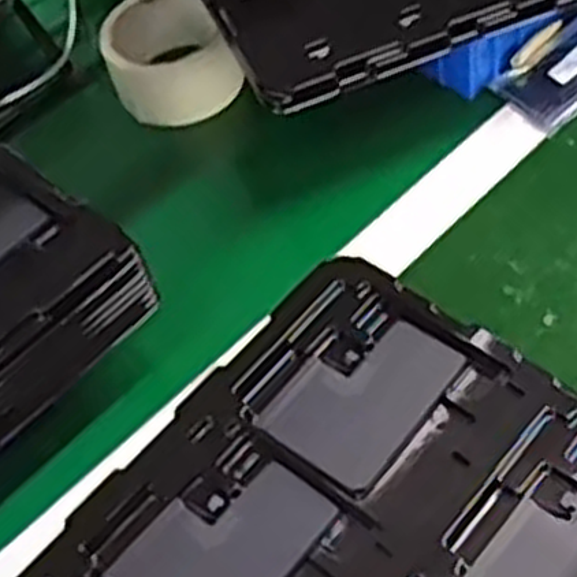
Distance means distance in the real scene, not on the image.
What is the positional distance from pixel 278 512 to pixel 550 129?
13.51 inches

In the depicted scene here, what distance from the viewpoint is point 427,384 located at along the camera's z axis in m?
0.502

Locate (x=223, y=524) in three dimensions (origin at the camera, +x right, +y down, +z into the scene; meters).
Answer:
(-0.029, 0.108, 0.478)

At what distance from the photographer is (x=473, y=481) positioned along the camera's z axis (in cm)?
46.5

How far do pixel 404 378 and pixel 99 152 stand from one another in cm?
37.4

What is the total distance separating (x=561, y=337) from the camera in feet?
1.911

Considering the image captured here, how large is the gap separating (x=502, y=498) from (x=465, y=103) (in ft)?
1.098

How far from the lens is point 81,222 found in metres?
0.545

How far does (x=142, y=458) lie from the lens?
50.0 cm

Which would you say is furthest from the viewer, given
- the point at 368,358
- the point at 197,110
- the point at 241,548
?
the point at 197,110

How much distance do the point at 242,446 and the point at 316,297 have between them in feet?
0.291

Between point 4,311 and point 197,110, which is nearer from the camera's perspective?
point 4,311

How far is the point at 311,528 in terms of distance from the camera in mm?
469

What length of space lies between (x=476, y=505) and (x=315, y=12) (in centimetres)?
32.7

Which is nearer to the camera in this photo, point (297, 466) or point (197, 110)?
point (297, 466)

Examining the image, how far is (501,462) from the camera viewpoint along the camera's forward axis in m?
0.469

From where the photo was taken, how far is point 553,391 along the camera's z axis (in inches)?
18.95

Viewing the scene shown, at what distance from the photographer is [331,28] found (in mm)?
626

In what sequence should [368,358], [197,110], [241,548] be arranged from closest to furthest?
[241,548] < [368,358] < [197,110]

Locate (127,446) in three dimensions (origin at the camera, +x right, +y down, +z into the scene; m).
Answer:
(-0.076, 0.076, 0.504)

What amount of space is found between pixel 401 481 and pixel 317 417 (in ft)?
0.178

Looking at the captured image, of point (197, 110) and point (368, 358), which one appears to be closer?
point (368, 358)

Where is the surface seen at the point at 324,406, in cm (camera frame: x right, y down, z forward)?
(1.8, 5.8, 50.5)
